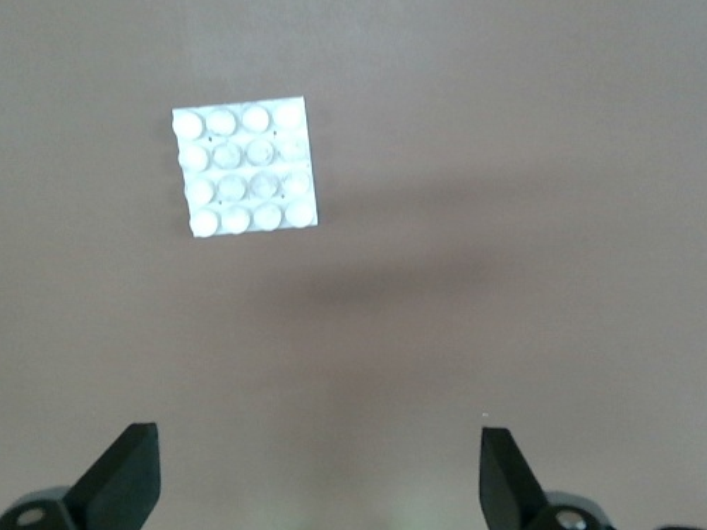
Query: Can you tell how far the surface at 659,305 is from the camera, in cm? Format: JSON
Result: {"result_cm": 59.9}
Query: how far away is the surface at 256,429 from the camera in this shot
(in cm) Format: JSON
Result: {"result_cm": 63.5}
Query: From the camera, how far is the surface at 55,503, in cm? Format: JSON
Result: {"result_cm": 12.4}
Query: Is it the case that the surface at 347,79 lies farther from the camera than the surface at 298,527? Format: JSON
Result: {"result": false}
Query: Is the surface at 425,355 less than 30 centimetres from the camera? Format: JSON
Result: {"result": false}
